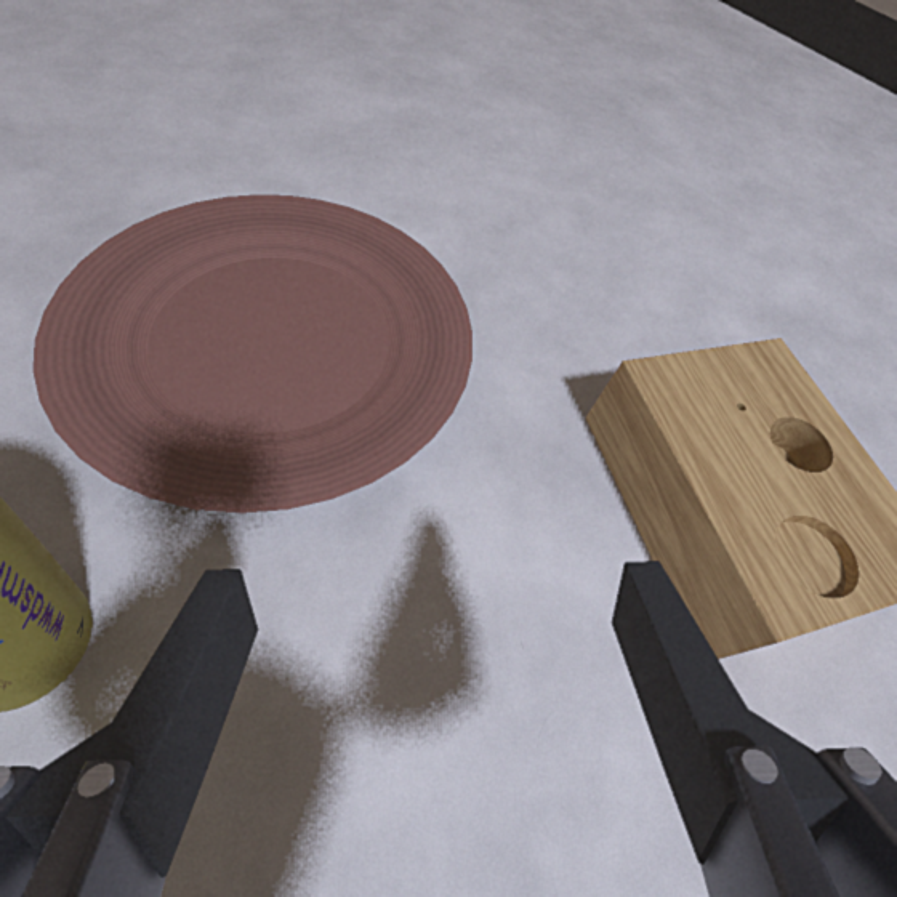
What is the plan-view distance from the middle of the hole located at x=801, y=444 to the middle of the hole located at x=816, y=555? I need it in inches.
2

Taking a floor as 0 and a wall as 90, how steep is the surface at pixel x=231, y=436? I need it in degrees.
18

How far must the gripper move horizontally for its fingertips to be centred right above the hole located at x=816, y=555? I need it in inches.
7

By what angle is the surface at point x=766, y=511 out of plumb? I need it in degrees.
90

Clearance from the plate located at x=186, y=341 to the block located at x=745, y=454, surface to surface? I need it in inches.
3

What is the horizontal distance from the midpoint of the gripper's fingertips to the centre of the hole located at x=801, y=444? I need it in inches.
8

